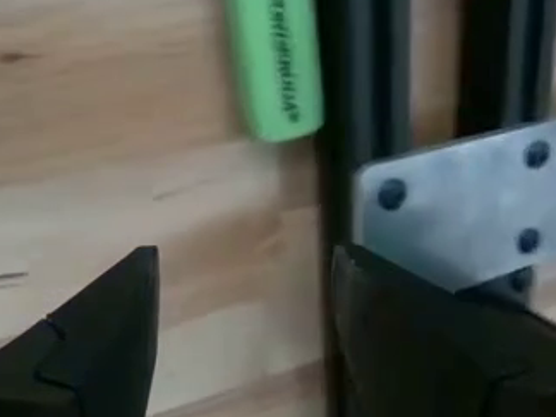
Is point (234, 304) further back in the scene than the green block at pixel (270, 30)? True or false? true
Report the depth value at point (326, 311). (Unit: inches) approx. 7.9 inches
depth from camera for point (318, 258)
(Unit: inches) approx. 7.6 inches
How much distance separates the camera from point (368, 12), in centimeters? approx. 14.8 centimeters
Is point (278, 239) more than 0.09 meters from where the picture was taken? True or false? true
